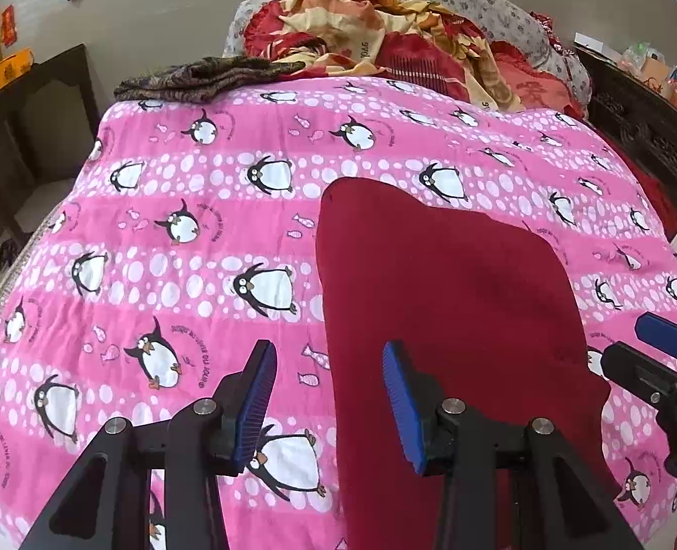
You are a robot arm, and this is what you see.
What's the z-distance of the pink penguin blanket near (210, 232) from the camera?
Roughly 281 mm.
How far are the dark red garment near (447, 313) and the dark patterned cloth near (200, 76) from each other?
About 385 mm.
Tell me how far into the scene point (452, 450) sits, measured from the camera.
64 mm, roughly.
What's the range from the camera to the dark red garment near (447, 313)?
The depth is 177 mm.
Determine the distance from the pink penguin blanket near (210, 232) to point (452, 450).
Somewhere around 278 mm.
